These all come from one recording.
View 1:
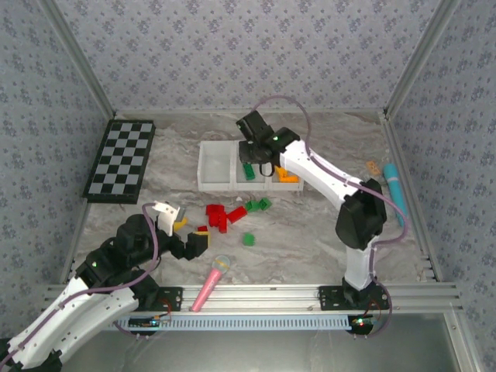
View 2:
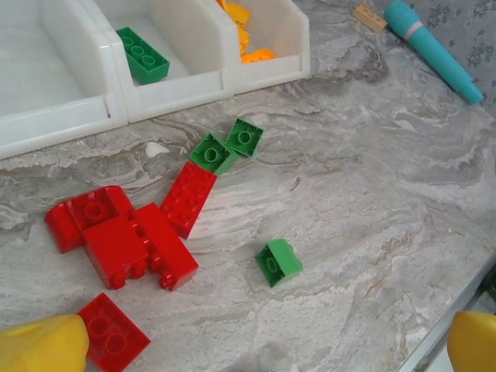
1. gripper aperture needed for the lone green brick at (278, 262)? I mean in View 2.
3.4 centimetres.
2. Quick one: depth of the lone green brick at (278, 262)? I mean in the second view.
29.9 centimetres.
